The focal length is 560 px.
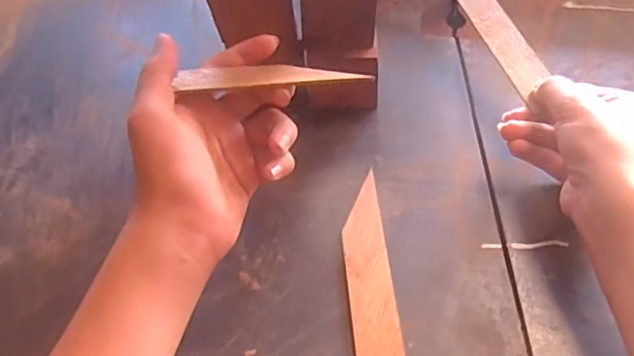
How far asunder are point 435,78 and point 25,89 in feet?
1.108

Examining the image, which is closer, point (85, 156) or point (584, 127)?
point (584, 127)

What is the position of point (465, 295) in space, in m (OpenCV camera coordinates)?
(0.093, 0.073, 0.344)

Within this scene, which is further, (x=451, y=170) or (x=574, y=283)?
(x=451, y=170)

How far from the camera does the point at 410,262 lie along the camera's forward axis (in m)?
0.360

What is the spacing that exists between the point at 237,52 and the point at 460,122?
0.599ft

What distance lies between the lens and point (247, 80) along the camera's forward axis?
35.0cm

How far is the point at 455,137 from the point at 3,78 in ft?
1.233

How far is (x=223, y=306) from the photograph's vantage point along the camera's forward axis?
0.353m

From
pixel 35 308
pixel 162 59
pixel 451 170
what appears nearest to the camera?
pixel 162 59

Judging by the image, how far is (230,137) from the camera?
35.8 cm

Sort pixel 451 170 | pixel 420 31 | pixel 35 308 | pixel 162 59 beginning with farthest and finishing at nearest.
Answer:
pixel 420 31 > pixel 451 170 > pixel 35 308 > pixel 162 59

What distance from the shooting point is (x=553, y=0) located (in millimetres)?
528

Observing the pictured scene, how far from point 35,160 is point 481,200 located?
1.083 ft

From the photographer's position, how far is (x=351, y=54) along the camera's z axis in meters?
0.417

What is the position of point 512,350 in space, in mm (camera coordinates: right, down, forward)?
(114, 101, 320)

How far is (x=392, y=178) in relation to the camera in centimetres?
40.6

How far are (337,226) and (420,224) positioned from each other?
56 mm

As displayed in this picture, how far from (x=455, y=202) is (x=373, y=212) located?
0.060 metres

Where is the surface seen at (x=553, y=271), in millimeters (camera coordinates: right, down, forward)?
(152, 60, 351)

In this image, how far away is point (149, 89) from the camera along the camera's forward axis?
0.311 m

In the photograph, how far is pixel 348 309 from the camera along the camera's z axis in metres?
0.343

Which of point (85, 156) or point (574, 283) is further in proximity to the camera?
point (85, 156)
